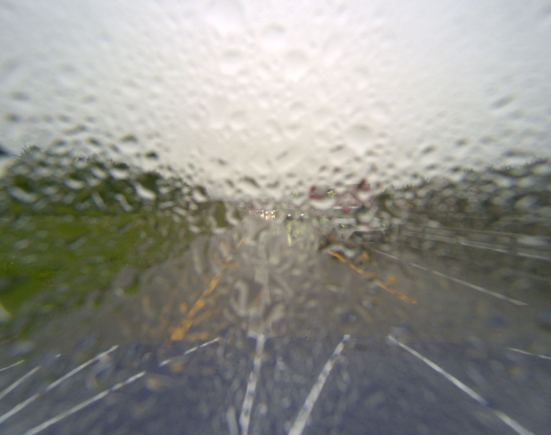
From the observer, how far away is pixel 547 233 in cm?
1215

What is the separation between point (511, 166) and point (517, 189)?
5808mm

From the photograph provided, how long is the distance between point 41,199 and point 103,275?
4425 cm

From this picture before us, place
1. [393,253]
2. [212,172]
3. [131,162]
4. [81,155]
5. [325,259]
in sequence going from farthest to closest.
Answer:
1. [131,162]
2. [81,155]
3. [212,172]
4. [393,253]
5. [325,259]

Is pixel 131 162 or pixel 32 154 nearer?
pixel 32 154

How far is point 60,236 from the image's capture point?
13.5 m

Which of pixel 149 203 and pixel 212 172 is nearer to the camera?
pixel 212 172

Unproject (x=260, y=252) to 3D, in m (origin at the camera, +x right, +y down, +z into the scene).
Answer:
(-0.63, 1.34, 9.51)

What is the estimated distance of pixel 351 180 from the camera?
84.9 feet

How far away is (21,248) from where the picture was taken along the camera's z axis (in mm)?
9459

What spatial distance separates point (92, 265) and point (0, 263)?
236cm

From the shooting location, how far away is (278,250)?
388 inches

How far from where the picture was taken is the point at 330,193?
34.0m

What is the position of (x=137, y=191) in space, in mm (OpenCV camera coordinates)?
(-31262, -5920, 53975)

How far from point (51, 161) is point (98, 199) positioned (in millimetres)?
9798

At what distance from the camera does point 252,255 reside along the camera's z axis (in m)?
8.94

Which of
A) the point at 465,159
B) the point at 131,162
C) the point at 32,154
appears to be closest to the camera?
the point at 465,159

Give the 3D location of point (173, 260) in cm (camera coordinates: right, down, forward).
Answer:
(-351, 148, 832)

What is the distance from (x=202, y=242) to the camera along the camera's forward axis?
1304 cm

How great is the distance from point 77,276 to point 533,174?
169ft

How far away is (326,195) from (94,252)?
100 feet

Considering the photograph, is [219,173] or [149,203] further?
[149,203]

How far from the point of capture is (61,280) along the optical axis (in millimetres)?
6671
